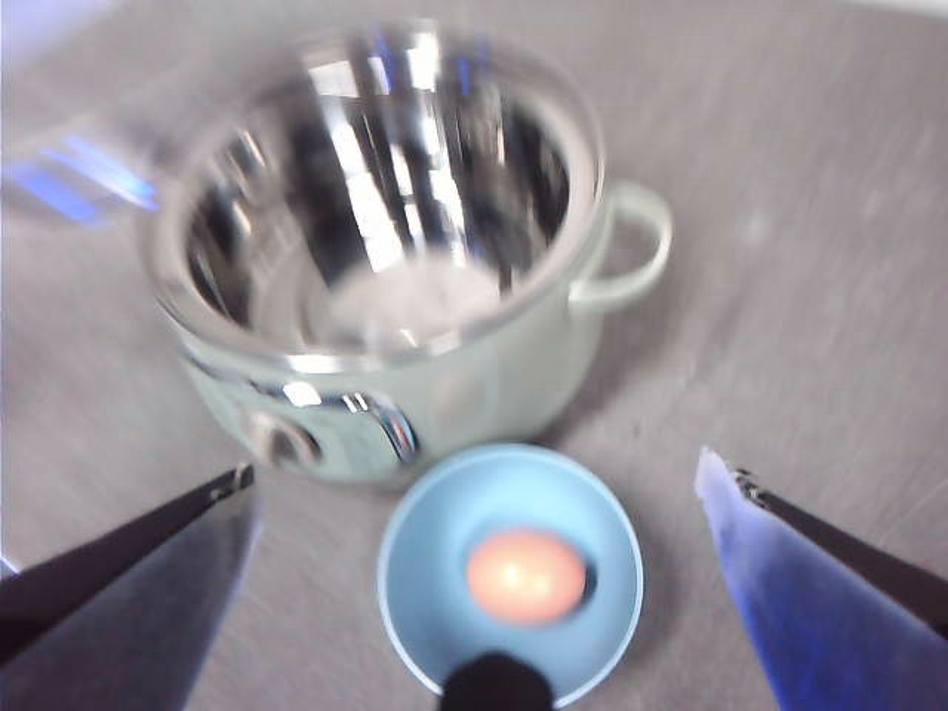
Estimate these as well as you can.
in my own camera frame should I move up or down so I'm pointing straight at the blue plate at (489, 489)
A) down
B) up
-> A
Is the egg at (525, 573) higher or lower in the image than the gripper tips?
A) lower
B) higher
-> A
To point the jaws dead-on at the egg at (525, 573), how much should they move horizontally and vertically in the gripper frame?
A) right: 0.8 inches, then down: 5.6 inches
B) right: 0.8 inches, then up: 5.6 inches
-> A
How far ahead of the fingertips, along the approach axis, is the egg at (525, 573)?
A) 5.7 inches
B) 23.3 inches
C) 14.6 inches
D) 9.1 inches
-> A
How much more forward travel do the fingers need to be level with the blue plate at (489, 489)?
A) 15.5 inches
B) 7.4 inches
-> B
